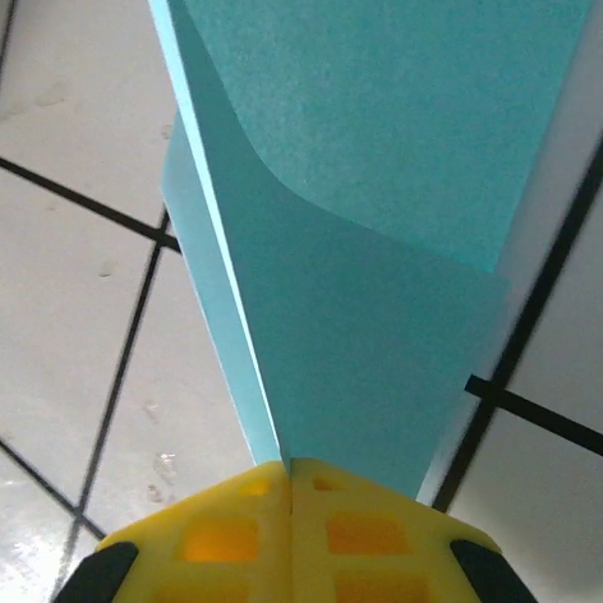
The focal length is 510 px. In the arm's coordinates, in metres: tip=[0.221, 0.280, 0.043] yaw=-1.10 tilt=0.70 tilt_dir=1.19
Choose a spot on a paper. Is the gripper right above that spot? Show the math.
Paper: at (381, 245)
Going straight down, the gripper lands at: (344, 454)
Error right in the picture ~ 0.011 m
Error up in the picture ~ 0.047 m
Picture right, in the arm's axes = (cos(yaw), sin(yaw)) = (cos(-1.10), sin(-1.10)) = (0.454, -0.891)
Picture up, in the arm's axes = (-sin(yaw), cos(yaw)) = (0.891, 0.454)
Move = error right * picture right + error up * picture up = 0.011 * (0.454, -0.891) + 0.047 * (0.891, 0.454) = (0.047, 0.012) m
Goal = tip + move = (0.221, 0.280) + (0.047, 0.012) = (0.268, 0.292) m
Length of the move = sqrt(0.047**2 + 0.012**2) = 0.049 m
Lined up (within 0.02 m)? 0.049 >= 0.02, so no
